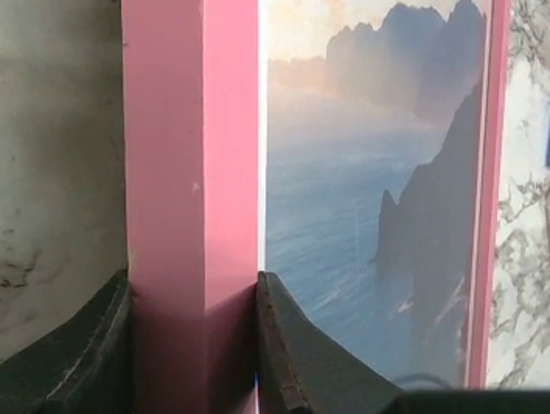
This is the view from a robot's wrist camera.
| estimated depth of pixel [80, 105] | 19.3 cm. |
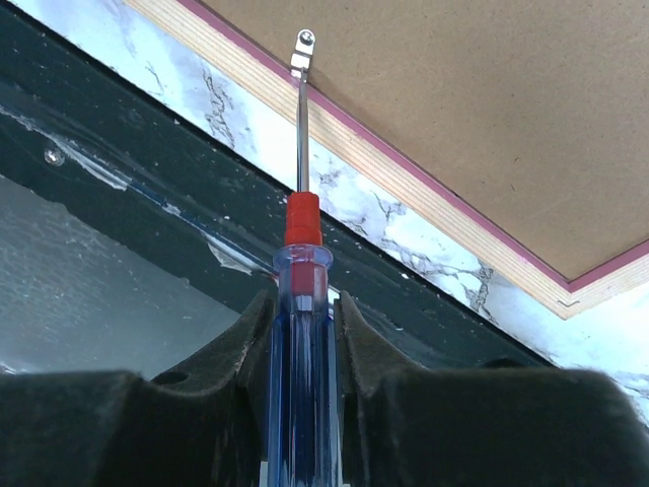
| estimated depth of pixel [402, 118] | 17.5 cm. |
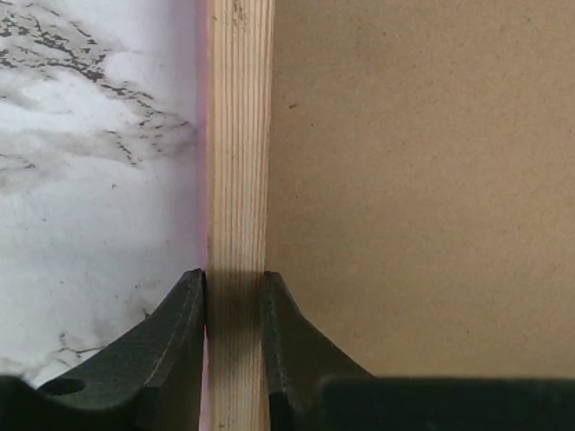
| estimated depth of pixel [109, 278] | 15.2 cm. |
